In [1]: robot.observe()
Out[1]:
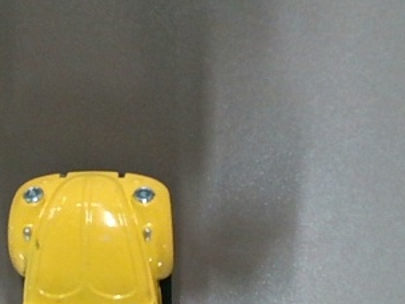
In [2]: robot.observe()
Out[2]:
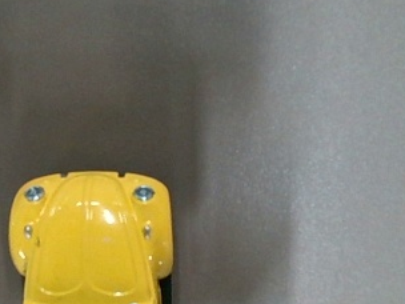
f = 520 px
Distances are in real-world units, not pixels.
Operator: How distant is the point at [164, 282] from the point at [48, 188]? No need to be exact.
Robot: Approximately 2 in
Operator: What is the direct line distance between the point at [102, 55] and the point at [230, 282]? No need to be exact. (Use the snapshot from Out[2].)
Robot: Approximately 3 in
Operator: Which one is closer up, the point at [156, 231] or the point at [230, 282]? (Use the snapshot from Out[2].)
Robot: The point at [156, 231]
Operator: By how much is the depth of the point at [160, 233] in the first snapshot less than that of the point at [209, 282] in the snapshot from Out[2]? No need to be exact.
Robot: 1 in
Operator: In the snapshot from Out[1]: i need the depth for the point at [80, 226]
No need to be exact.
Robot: Approximately 5 in
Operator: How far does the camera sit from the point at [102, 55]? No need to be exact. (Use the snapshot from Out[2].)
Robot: Approximately 6 in
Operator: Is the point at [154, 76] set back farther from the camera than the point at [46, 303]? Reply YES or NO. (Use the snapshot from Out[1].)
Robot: YES
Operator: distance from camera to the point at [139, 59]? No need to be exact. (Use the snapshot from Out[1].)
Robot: Approximately 6 in
